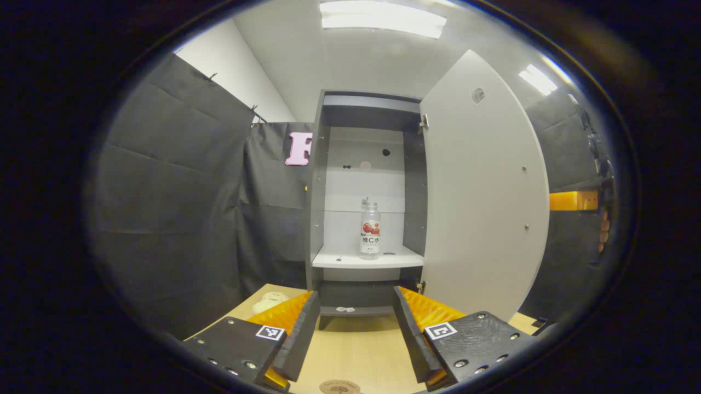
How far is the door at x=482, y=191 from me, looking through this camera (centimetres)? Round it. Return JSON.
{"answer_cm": 26}
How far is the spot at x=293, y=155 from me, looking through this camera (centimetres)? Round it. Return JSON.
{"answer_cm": 130}
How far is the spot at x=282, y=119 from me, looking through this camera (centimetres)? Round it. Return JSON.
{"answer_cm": 245}
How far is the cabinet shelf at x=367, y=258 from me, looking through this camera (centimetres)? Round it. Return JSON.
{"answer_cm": 53}
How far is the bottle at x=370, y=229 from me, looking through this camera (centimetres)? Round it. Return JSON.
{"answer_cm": 54}
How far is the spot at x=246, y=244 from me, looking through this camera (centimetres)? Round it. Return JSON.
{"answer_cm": 105}
